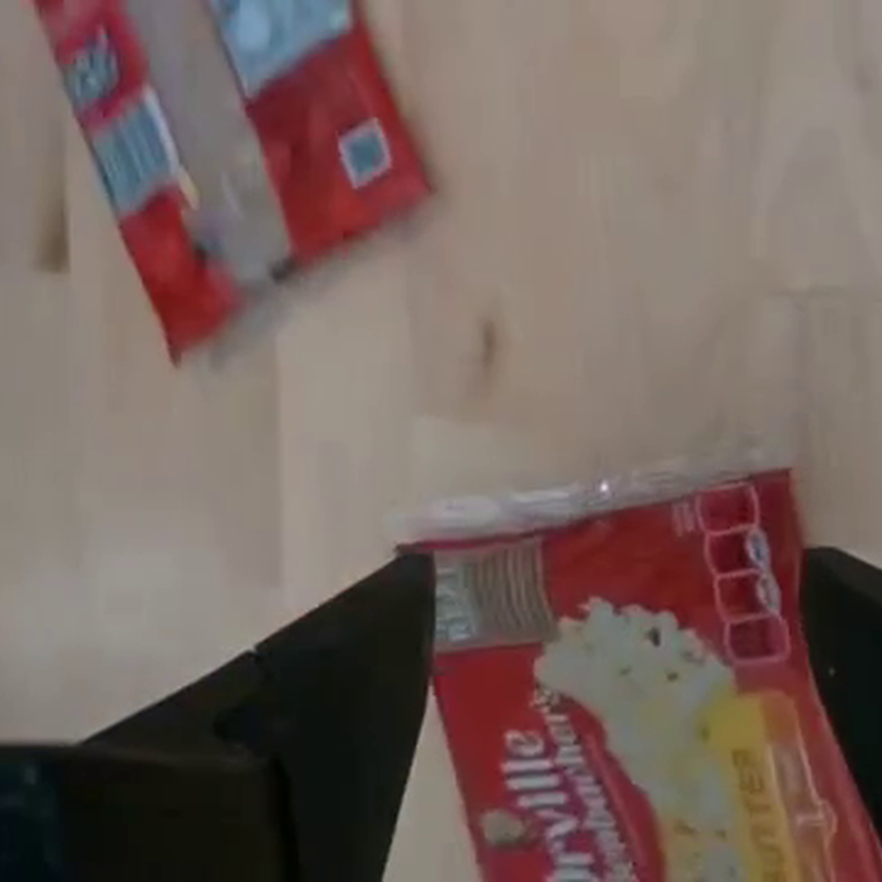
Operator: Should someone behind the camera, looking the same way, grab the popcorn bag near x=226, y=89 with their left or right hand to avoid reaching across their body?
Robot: left
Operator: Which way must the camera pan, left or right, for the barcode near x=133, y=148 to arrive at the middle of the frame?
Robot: left
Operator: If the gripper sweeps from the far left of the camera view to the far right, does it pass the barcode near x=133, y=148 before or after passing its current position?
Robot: before
